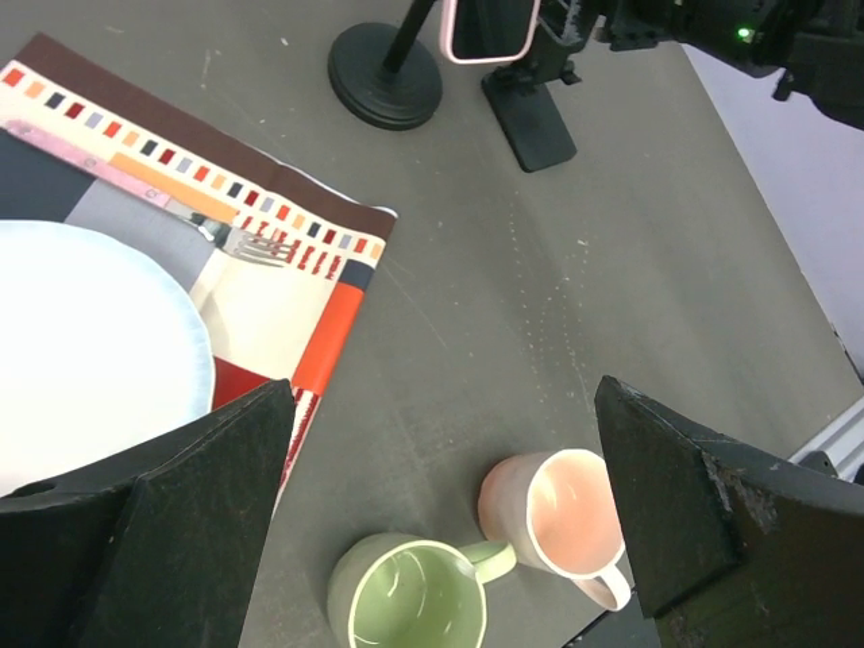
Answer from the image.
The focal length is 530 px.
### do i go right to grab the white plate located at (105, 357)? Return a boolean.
False

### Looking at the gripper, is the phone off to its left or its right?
I'd say right.

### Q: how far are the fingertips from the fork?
approx 31.7 cm

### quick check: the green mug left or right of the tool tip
Hmm, left.

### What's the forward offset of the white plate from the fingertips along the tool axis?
Something like 12.5 cm.

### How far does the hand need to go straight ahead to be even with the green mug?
Around 1.8 cm forward.

